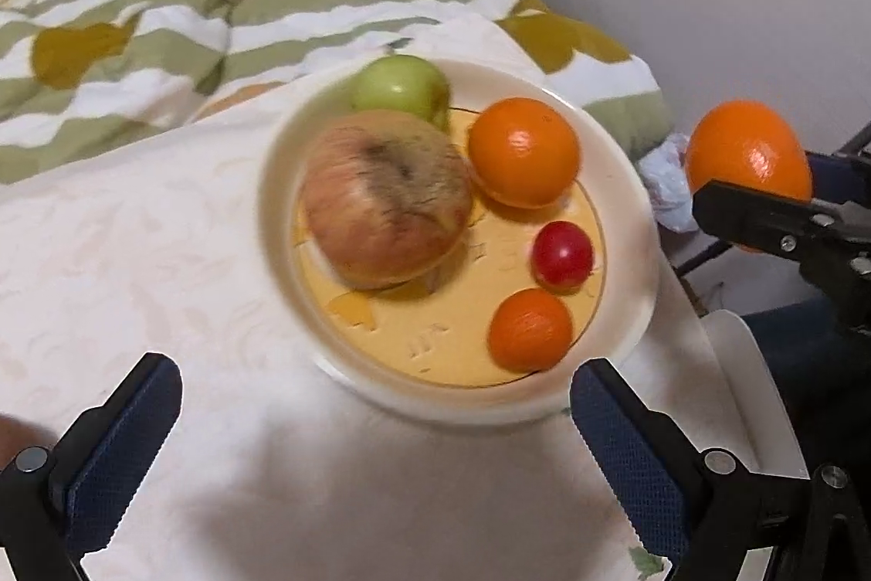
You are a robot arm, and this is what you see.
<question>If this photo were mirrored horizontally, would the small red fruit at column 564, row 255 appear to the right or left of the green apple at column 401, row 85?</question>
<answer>left</answer>
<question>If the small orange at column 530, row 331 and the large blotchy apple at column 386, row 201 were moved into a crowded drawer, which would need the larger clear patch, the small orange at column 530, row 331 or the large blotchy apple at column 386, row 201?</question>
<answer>the large blotchy apple</answer>
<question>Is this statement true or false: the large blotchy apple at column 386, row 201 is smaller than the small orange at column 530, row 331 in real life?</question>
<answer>false</answer>
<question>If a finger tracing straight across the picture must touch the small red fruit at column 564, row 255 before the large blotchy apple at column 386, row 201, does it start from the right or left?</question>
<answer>right</answer>
